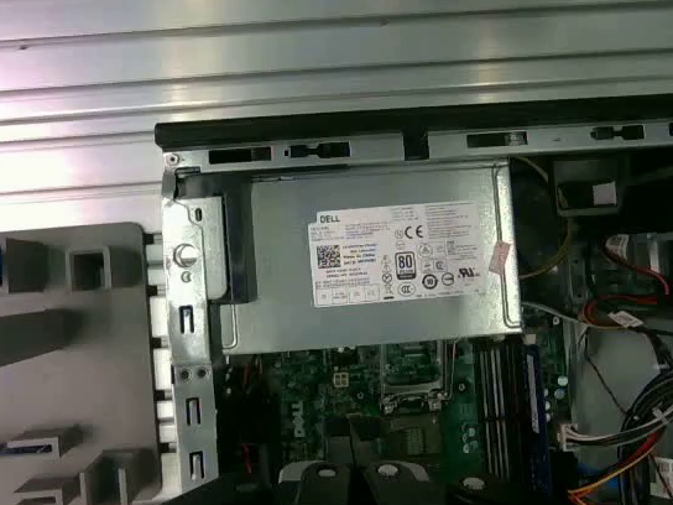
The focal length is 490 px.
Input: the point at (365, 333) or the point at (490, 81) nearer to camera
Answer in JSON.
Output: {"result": "point at (365, 333)"}
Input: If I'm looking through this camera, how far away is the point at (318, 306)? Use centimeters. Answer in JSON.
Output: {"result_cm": 21.9}
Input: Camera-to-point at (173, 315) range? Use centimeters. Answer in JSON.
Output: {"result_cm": 20.2}
